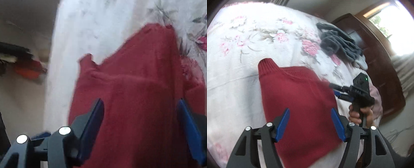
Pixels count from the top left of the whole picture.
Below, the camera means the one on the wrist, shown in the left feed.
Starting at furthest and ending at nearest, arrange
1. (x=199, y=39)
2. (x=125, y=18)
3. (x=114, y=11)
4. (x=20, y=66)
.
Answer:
(x=20, y=66) > (x=114, y=11) > (x=125, y=18) > (x=199, y=39)

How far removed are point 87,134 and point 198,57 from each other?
109 mm

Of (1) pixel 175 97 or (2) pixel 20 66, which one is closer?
(1) pixel 175 97

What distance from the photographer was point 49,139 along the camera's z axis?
0.079 m

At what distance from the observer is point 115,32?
298 mm

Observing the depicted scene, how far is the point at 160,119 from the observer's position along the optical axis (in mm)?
114

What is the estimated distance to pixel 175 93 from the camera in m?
0.122

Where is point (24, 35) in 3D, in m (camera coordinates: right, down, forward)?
(-1.454, -0.780, 2.402)

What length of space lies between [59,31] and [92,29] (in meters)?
0.587

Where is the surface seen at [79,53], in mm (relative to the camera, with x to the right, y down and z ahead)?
(-84, -101, 516)

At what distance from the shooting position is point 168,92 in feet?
0.393

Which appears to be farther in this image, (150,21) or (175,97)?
(150,21)

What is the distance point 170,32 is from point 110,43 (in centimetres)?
17.9

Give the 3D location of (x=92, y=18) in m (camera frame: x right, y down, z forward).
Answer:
(-0.043, -0.207, 0.470)

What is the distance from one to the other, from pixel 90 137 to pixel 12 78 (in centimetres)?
257.2

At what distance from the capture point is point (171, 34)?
0.471ft

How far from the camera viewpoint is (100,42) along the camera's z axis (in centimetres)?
37.0

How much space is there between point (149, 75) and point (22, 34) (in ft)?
9.289

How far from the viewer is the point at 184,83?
0.122 metres

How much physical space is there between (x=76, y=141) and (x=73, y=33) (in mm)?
645

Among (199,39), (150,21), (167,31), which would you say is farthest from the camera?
(150,21)

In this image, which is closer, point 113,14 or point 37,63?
point 113,14

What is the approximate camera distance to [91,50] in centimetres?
42.3
